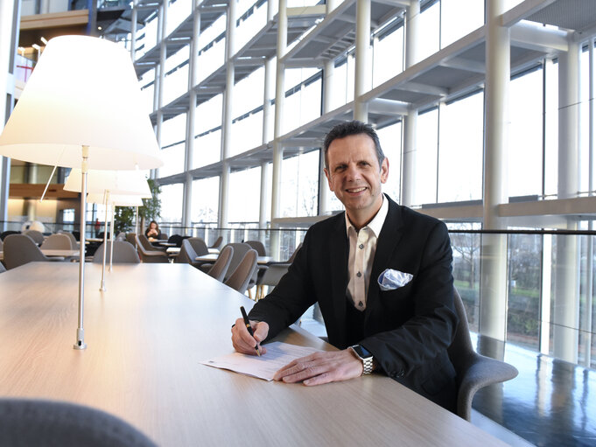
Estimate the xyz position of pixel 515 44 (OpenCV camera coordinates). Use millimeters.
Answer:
(2586, -2139, 5835)

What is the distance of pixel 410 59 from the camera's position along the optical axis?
8.33 metres

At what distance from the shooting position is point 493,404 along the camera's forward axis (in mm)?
2677

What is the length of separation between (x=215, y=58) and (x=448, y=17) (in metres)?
9.99

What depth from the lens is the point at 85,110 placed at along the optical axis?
1.14m

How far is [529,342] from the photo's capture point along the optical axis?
3805 mm

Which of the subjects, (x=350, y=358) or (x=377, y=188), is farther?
(x=377, y=188)

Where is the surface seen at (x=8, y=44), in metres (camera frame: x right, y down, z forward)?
(-6.36, -3.94, 10.46)

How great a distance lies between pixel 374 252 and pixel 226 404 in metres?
0.79

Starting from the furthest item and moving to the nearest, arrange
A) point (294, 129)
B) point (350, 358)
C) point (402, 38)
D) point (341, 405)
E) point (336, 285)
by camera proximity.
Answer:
point (294, 129)
point (402, 38)
point (336, 285)
point (350, 358)
point (341, 405)

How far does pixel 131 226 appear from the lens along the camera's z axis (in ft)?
59.8

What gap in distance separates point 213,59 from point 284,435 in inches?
662

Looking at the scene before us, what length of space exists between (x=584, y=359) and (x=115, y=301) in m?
3.06

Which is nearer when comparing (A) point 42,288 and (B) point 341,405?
(B) point 341,405

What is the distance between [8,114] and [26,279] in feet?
33.3

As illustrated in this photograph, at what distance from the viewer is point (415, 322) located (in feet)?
4.16

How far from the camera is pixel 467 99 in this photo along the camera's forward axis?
7870 mm

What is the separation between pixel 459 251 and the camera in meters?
4.62

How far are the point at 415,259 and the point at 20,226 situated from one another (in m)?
16.7

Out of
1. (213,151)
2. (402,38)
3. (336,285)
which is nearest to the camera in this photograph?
(336,285)

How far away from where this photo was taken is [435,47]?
26.7ft

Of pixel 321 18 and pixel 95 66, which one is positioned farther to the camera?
pixel 321 18

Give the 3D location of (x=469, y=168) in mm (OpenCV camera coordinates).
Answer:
(2540, -817, 7236)
